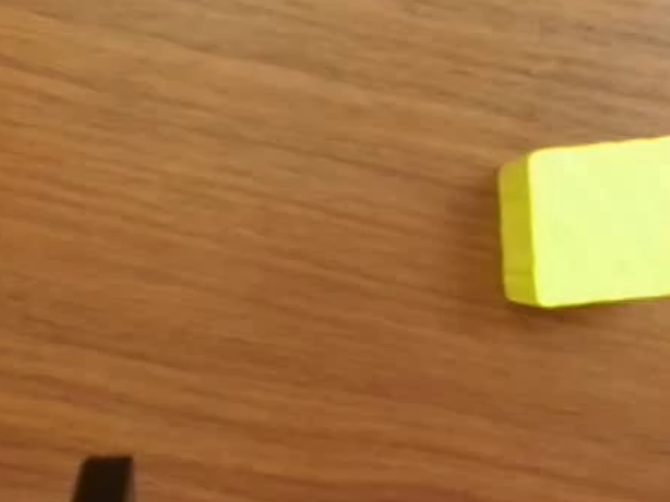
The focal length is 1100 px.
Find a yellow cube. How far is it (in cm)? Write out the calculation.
Location: (598, 223)
Endpoints: (590, 144), (605, 303)
Size in the image = √((605 - 590)² + (303 - 144)²) = 160 px
Real size ≈ 3.0 cm
Distance = focal length · real size / size in the image = 1100 · 3.0 / 160 = 20.6 cm
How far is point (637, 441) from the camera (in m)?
0.246
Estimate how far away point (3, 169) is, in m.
0.248
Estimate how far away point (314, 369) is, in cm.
24.8
